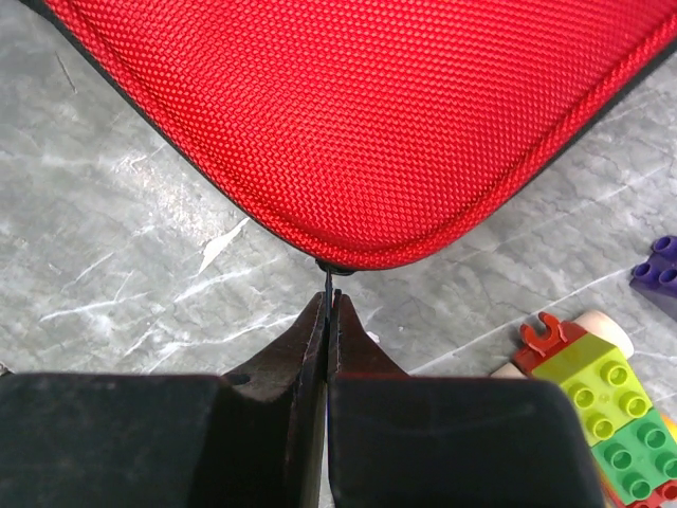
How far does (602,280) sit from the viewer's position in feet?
0.692

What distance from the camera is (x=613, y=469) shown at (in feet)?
0.563

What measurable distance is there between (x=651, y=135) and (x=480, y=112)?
0.516 feet

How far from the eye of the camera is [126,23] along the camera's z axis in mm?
92

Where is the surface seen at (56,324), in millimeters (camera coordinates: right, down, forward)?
(-141, 35, 200)

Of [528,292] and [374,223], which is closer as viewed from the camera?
[374,223]

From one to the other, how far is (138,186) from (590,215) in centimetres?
22.1

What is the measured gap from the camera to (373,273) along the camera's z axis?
20.5 cm

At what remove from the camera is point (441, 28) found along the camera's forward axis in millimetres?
98

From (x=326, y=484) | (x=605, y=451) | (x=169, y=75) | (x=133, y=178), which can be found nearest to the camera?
(x=326, y=484)

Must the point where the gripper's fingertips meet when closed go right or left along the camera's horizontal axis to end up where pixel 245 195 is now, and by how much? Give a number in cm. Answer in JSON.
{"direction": "left", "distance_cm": 2.0}

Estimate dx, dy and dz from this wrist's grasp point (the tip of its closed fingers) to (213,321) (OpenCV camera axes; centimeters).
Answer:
(-6.0, 1.6, 5.5)

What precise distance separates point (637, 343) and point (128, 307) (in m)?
0.260

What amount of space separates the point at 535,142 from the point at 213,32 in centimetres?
8.2

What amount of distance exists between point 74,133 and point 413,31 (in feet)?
0.555

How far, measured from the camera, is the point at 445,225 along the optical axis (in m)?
0.109

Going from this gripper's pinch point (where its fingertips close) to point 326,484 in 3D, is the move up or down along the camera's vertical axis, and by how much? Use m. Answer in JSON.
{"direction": "down", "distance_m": 0.021}

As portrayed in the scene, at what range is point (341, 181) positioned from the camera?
0.101 m

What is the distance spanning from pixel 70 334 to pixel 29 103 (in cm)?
11.0

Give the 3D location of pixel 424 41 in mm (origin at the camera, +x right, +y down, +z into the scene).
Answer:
(18, -49, 97)

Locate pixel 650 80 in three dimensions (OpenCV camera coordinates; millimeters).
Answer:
(147, -83, 199)

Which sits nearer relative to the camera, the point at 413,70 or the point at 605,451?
the point at 413,70

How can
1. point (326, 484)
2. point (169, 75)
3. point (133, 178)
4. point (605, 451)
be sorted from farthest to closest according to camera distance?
point (133, 178)
point (605, 451)
point (169, 75)
point (326, 484)

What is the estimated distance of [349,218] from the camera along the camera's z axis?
10.4cm

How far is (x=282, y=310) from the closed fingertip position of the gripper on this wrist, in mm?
62

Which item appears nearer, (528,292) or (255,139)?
(255,139)

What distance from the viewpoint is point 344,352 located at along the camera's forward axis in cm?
9.0
